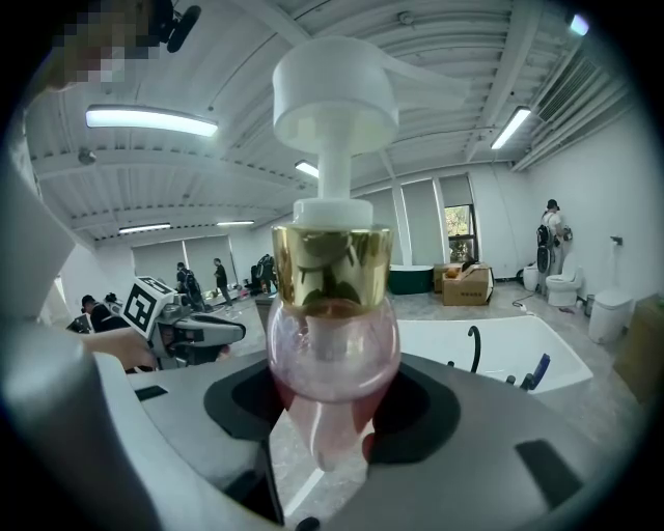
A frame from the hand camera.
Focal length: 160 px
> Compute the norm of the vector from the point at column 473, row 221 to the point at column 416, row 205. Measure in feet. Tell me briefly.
It's about 5.1 ft.
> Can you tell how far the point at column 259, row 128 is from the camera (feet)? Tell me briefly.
Roughly 4.8 ft.
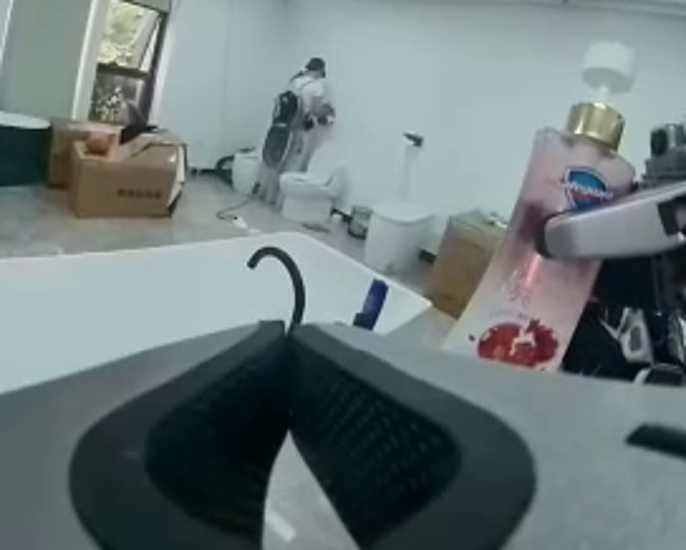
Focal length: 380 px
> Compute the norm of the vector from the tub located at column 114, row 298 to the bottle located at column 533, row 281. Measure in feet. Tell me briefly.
It's about 4.4 ft.
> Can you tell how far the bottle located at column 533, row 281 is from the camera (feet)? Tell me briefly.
Roughly 0.7 ft.
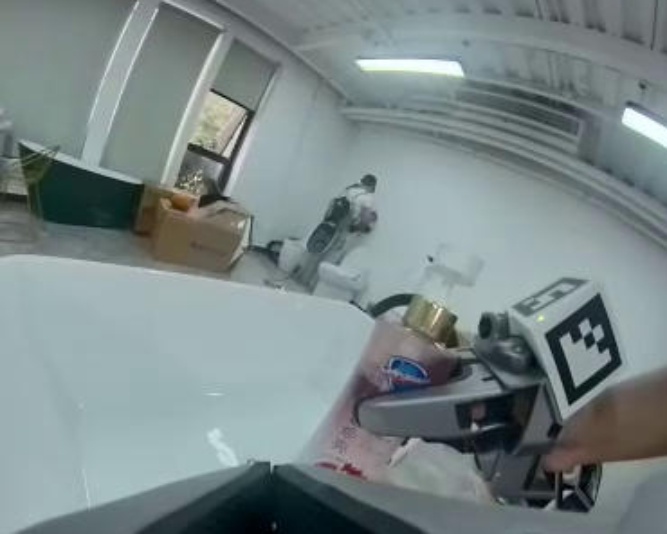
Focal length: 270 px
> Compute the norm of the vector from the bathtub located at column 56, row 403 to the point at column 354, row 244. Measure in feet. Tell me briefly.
It's about 12.7 ft.
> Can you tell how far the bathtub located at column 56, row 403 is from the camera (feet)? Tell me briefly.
Roughly 1.4 ft.
